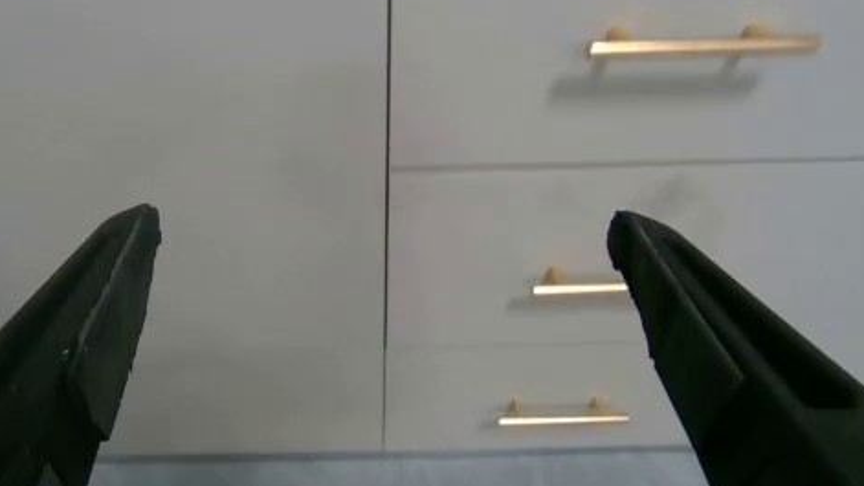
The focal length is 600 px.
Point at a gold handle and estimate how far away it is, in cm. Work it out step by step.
Pixel: (756, 43)
Opposite edges: (591, 44), (818, 38)
Apparent span = sqrt((818 - 591)^2 + (44 - 38)^2) = 227 px
Physical span: about 14.5 cm
Distance = focal length * physical span / apparent span = 600 * 14.5 / 227 = 38.3 cm
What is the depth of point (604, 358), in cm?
63.9
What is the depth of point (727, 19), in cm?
38.5
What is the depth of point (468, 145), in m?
0.449
